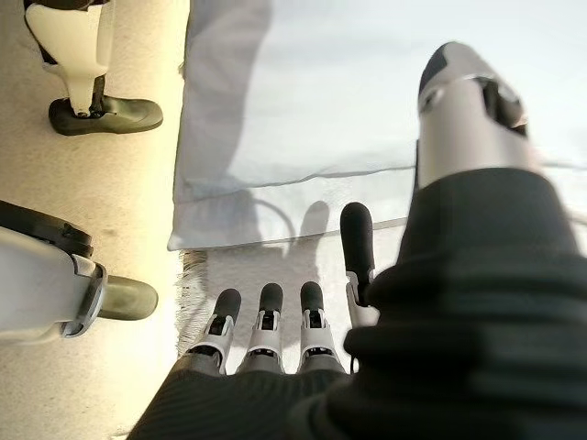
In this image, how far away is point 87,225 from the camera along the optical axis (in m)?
0.488

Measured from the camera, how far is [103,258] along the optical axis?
1.582ft

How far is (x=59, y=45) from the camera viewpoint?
1.243ft

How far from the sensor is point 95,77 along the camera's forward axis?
1.498 feet

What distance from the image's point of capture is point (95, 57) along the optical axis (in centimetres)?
41.9

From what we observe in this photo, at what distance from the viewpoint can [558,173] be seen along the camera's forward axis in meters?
0.194

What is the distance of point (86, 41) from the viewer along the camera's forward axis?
15.28 inches

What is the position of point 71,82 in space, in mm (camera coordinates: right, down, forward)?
(-360, -235, 451)

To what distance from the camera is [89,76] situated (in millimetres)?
448

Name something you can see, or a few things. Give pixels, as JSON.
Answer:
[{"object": "fringed rug", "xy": [266, 266]}]
